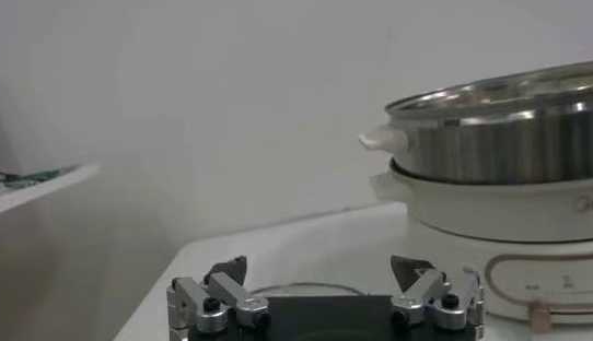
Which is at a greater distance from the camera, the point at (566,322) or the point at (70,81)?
point at (70,81)
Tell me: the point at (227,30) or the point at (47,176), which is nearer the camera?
point at (47,176)
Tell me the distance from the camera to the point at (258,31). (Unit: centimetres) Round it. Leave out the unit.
68
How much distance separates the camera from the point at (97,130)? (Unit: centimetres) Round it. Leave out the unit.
72
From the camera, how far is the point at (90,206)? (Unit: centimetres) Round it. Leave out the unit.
76
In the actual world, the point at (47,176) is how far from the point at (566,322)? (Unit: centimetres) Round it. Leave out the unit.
68
